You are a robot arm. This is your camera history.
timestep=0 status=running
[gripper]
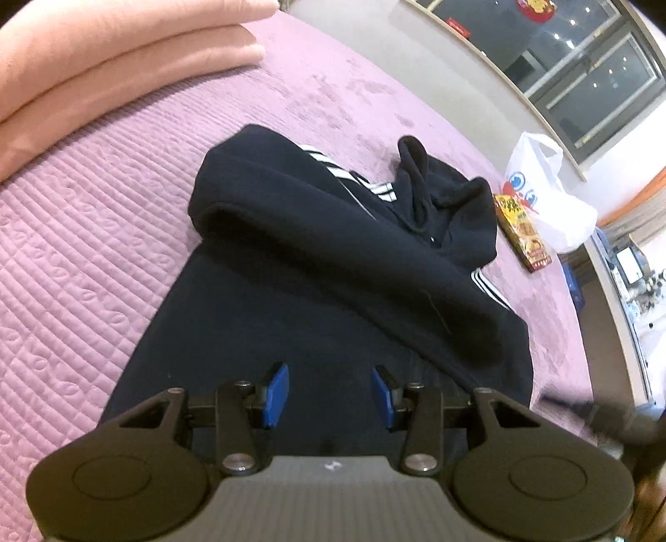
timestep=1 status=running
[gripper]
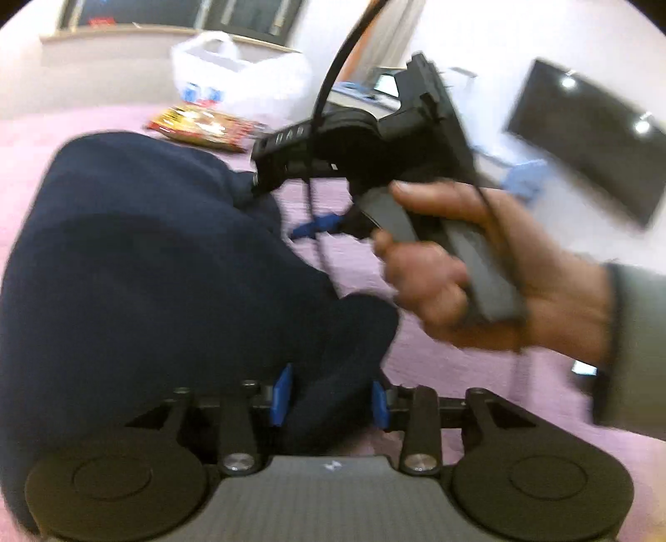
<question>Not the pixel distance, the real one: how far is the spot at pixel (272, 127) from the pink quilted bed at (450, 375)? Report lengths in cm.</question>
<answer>Around 74.6 cm, point to point.</answer>
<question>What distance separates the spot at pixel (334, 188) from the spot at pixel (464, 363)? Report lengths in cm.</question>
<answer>My estimate is 41.3 cm.</answer>
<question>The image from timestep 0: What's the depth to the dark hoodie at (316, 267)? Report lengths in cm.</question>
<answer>The camera is 28.4 cm from the dark hoodie at (316, 267).</answer>
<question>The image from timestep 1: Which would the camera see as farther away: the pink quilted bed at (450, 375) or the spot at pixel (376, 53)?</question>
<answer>The spot at pixel (376, 53) is deeper.</answer>
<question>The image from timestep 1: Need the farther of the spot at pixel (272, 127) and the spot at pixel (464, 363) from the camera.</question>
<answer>My answer is the spot at pixel (272, 127).</answer>
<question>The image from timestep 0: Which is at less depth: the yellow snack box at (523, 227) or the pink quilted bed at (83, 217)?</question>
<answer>Closer: the pink quilted bed</answer>
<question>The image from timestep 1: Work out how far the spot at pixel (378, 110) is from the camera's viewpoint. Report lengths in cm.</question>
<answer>About 145.0 cm.</answer>
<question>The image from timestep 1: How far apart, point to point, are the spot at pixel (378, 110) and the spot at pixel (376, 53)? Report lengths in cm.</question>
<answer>~79.5 cm</answer>
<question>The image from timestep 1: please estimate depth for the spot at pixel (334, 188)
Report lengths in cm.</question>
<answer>About 56.8 cm from the camera.</answer>
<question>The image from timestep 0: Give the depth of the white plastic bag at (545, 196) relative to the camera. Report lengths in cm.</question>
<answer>Close to 86.0 cm.</answer>
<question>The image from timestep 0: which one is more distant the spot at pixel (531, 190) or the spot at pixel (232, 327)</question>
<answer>Probably the spot at pixel (531, 190).</answer>
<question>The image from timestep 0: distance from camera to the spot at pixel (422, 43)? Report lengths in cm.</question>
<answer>I'd say 130.7 cm.</answer>
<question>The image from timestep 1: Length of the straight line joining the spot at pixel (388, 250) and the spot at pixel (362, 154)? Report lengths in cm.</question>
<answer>6.5 cm or so.</answer>
